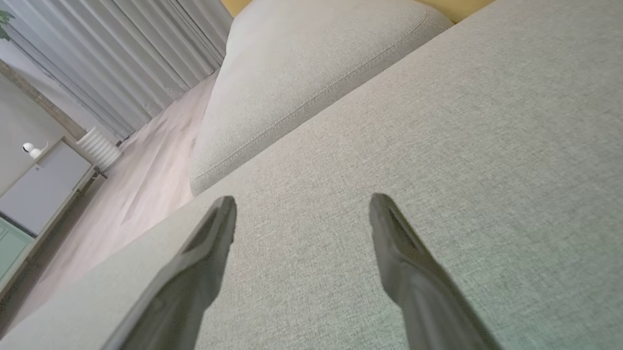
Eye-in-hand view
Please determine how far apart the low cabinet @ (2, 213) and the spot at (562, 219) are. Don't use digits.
Two hundred sixty-eight centimetres.

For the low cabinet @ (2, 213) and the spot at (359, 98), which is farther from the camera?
The low cabinet @ (2, 213).

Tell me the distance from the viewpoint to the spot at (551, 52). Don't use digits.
Twenty-four centimetres.

